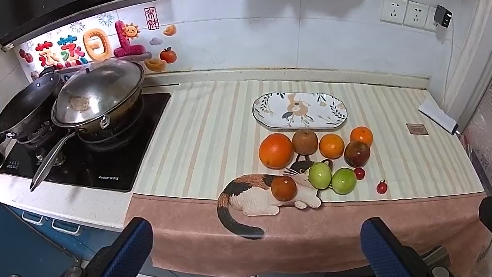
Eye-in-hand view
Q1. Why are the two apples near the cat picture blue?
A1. They aren't blue; those two apples are green.

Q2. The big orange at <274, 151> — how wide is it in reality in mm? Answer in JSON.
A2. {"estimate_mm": 81}

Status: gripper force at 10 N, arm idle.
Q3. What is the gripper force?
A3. 10 N

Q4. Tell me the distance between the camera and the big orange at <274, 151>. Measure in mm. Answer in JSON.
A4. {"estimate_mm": 574}

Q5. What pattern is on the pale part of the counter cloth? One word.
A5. Stripes

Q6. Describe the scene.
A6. A kitchen counter is covered with a cloth that has a cat picture on it, and various fruits are grouped near a decorated plate. On the left, a wok and a lidded pan sit on a black stove, with colorful stickers on the wall behind. Dark gripper fingers are visible along the bottom edge.

